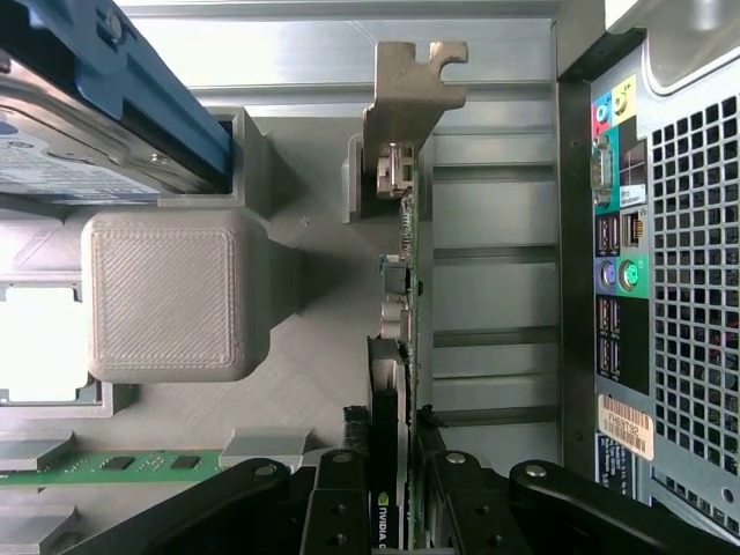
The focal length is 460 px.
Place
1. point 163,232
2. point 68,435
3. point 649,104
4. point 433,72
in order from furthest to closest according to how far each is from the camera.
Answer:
point 68,435
point 649,104
point 433,72
point 163,232

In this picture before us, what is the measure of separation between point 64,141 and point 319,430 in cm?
15.6

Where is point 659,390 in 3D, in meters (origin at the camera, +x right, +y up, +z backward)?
(0.106, -0.039, -0.164)

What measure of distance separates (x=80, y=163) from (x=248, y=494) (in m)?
0.104

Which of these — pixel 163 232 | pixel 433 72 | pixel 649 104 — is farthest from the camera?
pixel 649 104

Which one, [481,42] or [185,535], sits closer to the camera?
[185,535]

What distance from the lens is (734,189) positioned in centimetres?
12.9

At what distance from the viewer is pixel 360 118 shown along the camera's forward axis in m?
0.212

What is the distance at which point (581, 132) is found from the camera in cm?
20.1

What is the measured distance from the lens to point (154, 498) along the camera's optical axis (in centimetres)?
21.1

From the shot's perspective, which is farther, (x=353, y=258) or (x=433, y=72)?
(x=353, y=258)

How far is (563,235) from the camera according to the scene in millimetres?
203

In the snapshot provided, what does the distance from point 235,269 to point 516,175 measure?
17.9 cm

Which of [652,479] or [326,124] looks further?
[326,124]

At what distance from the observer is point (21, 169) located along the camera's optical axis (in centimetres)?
13.5

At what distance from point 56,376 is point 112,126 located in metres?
0.143

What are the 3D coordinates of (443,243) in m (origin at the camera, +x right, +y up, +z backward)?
(0.036, 0.019, -0.220)

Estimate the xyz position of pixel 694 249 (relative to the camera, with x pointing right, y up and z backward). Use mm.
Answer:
(105, 11, -145)

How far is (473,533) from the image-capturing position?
0.246 ft

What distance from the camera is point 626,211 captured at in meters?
0.179

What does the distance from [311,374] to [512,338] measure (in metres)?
0.099

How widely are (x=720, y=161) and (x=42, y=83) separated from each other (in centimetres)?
17.1

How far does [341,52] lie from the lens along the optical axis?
0.214 metres
